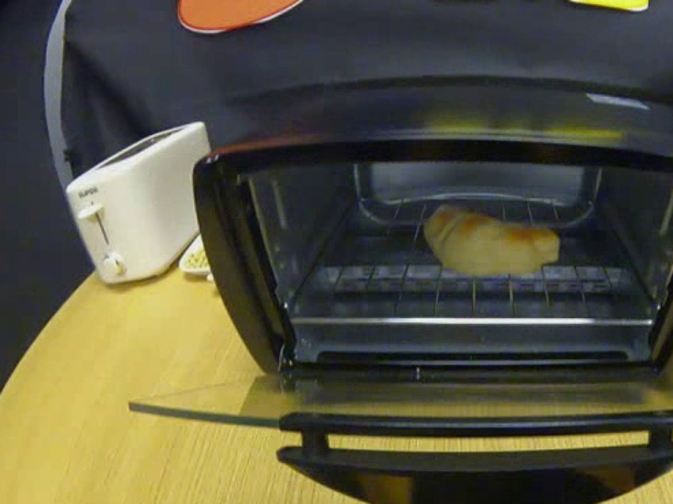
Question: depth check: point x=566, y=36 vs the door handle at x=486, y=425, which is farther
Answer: point x=566, y=36

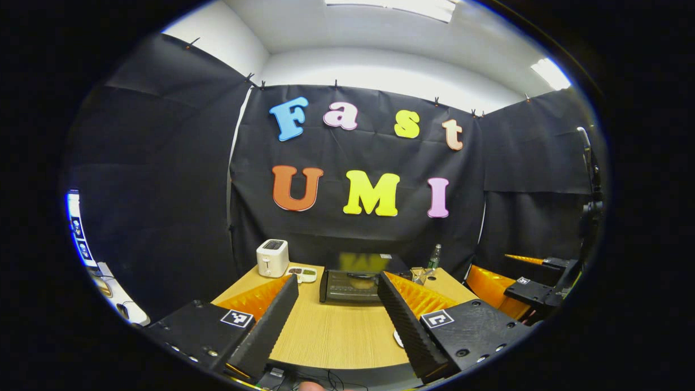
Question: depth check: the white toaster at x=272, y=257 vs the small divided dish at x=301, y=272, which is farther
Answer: small divided dish

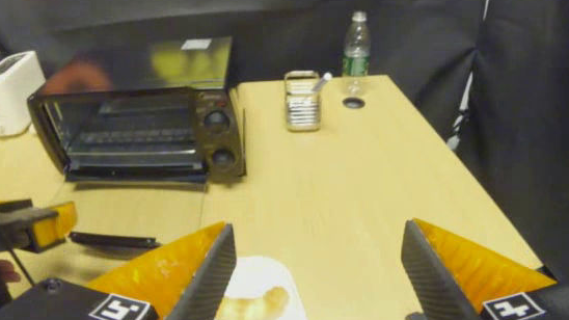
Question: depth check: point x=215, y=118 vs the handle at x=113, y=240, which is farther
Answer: point x=215, y=118

